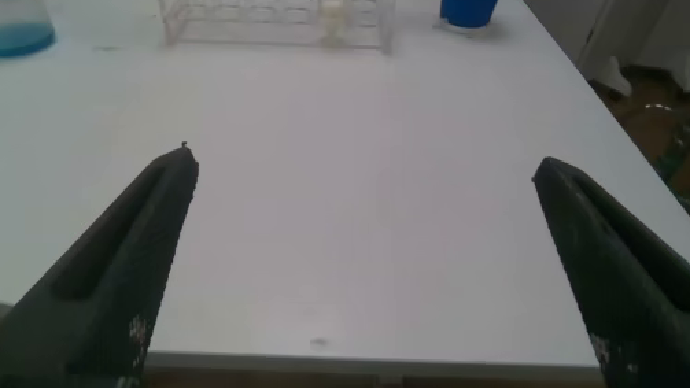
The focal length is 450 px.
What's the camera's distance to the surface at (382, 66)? 45.2 centimetres
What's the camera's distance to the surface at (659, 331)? 7.6 centimetres
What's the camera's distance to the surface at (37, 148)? 33.7 centimetres
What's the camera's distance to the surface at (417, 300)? 26.3 centimetres
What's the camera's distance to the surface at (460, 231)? 30.3 centimetres
